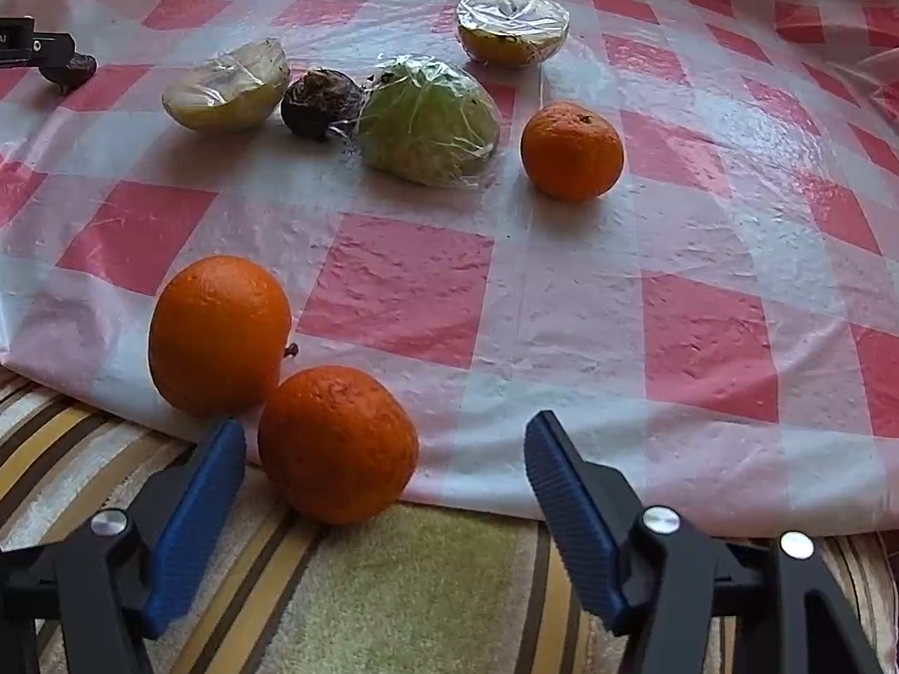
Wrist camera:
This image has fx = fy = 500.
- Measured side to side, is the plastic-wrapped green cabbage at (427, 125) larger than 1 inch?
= Yes
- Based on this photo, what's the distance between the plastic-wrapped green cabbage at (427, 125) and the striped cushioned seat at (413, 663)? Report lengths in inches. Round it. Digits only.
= 7
